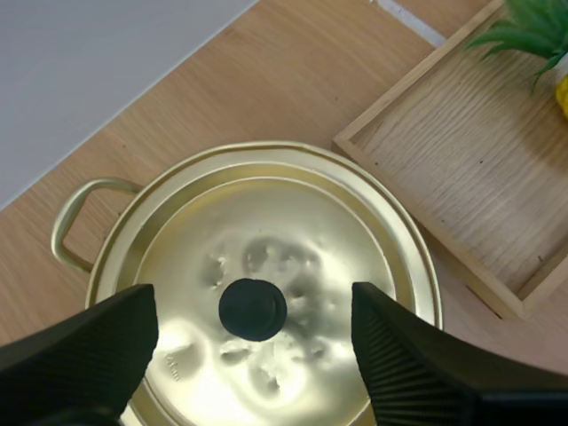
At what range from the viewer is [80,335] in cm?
7.7

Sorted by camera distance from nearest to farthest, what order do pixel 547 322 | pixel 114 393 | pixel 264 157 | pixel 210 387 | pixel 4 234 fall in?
pixel 114 393, pixel 210 387, pixel 264 157, pixel 547 322, pixel 4 234

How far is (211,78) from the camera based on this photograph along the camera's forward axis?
282 millimetres

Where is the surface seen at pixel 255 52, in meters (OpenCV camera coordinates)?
(-0.029, -0.132, 0.285)

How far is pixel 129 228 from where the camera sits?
0.18m

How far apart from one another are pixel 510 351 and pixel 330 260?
14.4 centimetres

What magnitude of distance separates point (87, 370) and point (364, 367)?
0.07 meters

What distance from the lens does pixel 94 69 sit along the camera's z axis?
29.3 centimetres

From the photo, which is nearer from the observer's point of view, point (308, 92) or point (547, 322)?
point (547, 322)

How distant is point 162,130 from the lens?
27.4cm

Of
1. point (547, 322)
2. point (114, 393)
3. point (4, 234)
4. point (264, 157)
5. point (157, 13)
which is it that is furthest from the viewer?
point (157, 13)

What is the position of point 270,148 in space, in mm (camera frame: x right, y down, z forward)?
(-10, -33, 181)

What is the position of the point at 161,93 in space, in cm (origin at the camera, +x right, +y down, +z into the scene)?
(-10.5, -9.7, 28.2)

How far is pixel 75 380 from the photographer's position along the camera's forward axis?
0.246 feet

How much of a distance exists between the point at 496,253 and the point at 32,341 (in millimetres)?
241

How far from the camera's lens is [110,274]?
0.562 ft

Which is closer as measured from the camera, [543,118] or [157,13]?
[543,118]

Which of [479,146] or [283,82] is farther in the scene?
[283,82]

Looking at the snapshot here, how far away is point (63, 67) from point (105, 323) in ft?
0.98

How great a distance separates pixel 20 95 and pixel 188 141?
0.16 metres

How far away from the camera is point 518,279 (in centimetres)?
21.7

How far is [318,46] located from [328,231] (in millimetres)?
182

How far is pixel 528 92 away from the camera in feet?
0.81
